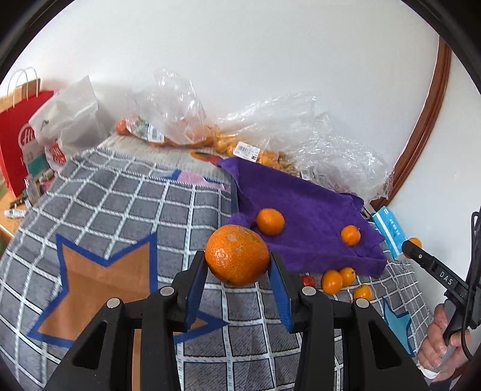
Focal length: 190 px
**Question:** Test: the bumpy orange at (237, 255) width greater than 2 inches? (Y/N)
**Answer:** N

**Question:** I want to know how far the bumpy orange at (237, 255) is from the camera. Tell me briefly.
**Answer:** Along the camera's viewing axis, the bumpy orange at (237, 255) is 9.9 centimeters out.

